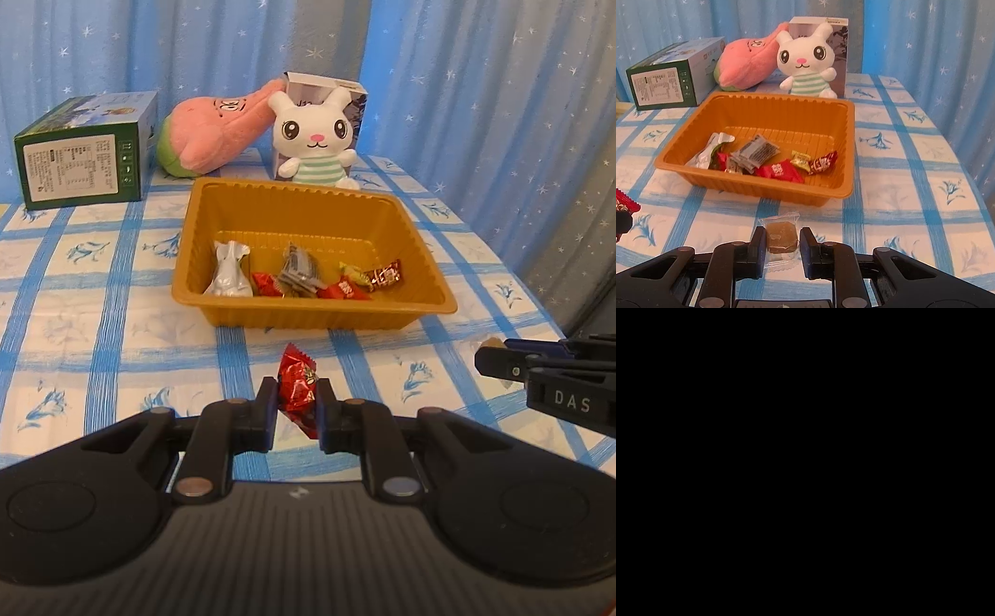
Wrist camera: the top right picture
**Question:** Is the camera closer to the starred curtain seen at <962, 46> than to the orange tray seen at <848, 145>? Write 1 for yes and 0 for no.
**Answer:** 0

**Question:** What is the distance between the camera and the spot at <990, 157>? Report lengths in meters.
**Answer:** approximately 0.777 m

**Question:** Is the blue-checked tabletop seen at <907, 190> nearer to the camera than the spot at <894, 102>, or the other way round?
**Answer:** the blue-checked tabletop seen at <907, 190>

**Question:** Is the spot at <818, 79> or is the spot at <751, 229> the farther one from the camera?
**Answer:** the spot at <818, 79>

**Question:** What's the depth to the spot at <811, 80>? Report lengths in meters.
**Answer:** approximately 0.493 m

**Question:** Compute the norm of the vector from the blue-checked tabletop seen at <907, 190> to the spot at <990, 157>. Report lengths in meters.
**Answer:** approximately 0.726 m

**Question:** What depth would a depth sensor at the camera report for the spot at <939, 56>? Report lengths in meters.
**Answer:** approximately 0.642 m

